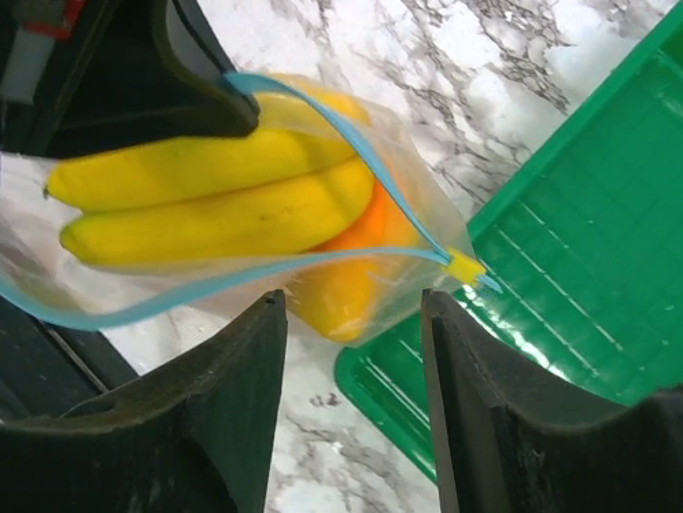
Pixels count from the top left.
Depth check: is pixel (425,491) in front of pixel (144,137) from the camera's point of view?
A) No
B) Yes
A
What's the distance from my viewpoint to pixel (634,325)?
A) 397 millimetres
B) 253 millimetres
A
Which of these is closer to the viewer: pixel (50,151) or pixel (44,225)?
A) pixel (44,225)
B) pixel (50,151)
B
Please tell me the depth of pixel (358,63) as seen from the camera.
A) 242 millimetres
B) 416 millimetres
B
Camera distance of pixel (136,172)?
A) 50 millimetres
B) 232 millimetres
C) 107 millimetres
D) 501 millimetres
B
